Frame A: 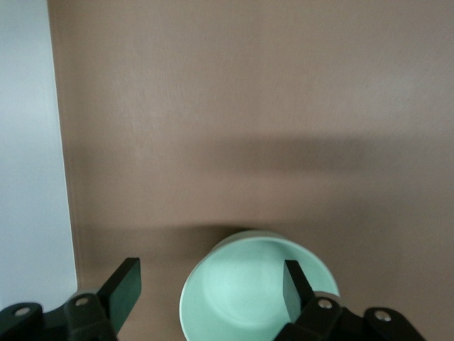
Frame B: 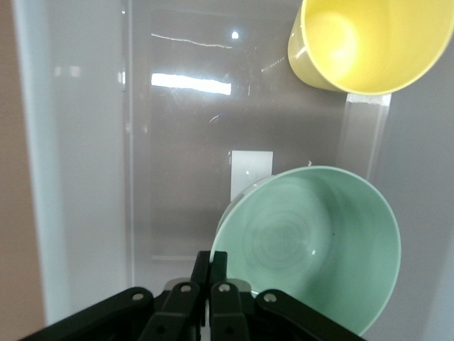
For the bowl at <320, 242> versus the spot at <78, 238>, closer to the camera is the bowl at <320, 242>.
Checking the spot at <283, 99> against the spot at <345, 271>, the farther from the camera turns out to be the spot at <283, 99>.
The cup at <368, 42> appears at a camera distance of 199 mm.
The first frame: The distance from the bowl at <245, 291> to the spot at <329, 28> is 231 mm.
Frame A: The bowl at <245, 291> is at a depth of 247 mm.
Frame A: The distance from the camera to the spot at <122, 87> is 218 mm.
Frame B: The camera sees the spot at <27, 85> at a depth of 221 mm.
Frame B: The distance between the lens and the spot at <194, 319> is 106 mm.
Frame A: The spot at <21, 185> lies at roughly 231 mm from the camera.
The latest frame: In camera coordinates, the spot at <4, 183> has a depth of 239 mm.
